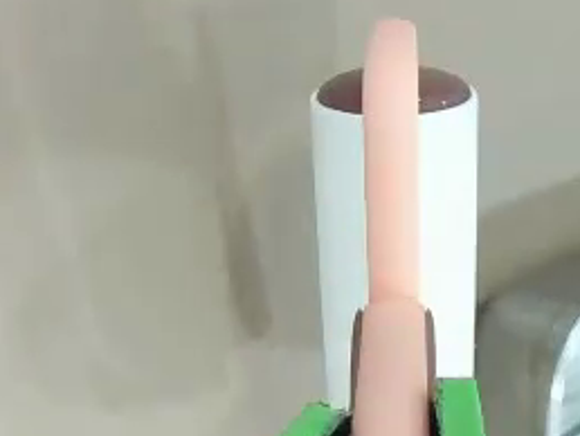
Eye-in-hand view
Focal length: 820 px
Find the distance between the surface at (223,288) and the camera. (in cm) 26.1 cm
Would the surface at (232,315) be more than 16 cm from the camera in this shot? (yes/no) yes
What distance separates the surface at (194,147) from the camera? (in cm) 24.5 cm
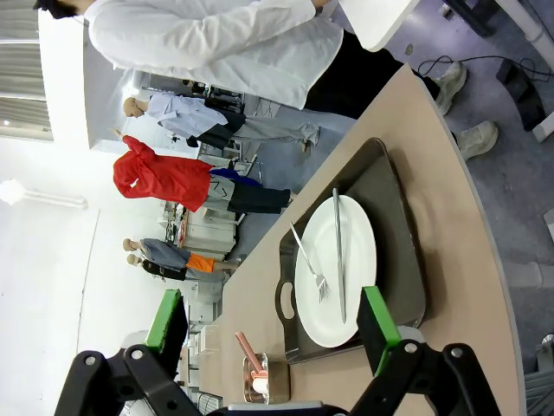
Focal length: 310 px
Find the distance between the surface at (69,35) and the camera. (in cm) 249.3 cm
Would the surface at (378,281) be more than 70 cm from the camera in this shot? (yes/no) no
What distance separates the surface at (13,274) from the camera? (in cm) 399.6 cm
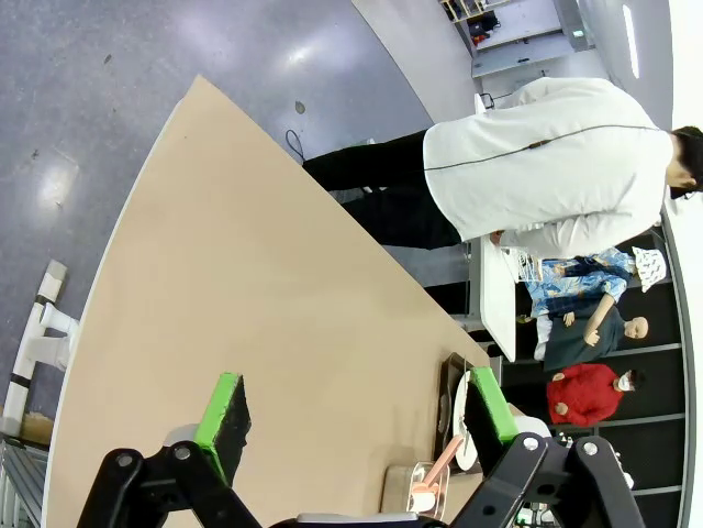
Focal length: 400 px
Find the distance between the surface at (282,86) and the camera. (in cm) 169.3 cm
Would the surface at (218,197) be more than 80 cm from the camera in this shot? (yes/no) no
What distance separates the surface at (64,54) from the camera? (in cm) 84.5 cm
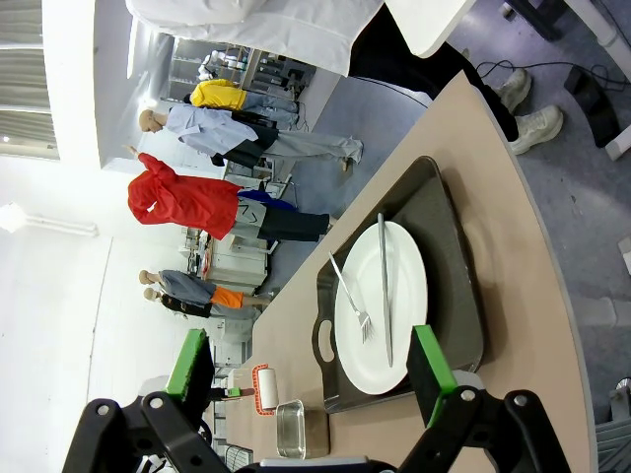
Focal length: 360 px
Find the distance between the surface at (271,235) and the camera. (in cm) 249.2 cm
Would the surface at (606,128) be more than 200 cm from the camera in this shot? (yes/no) no
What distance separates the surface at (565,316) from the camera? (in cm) 26.0 cm
